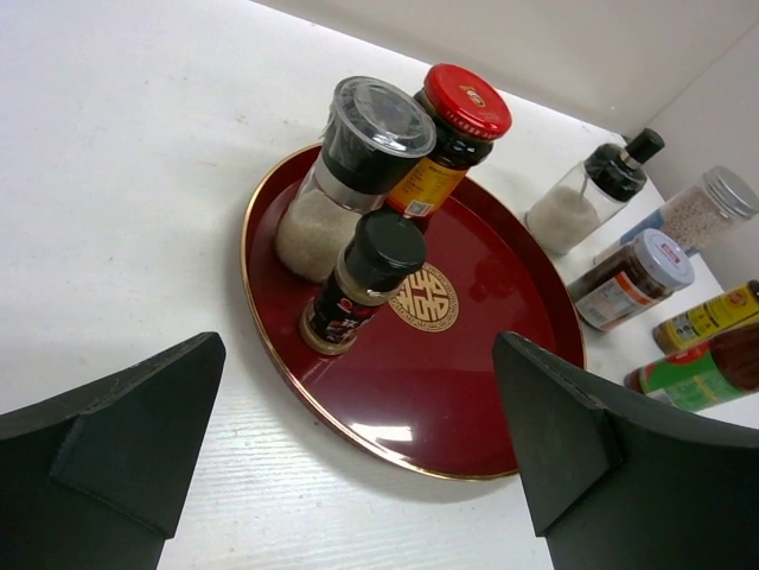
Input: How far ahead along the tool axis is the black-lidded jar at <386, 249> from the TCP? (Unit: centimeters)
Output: Something like 8.2 cm.
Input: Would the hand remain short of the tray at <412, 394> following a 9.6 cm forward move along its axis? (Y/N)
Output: N.
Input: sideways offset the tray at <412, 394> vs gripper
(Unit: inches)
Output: 1.3 in to the right, roughly.
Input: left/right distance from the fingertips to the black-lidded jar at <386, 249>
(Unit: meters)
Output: It's 0.012 m to the right.
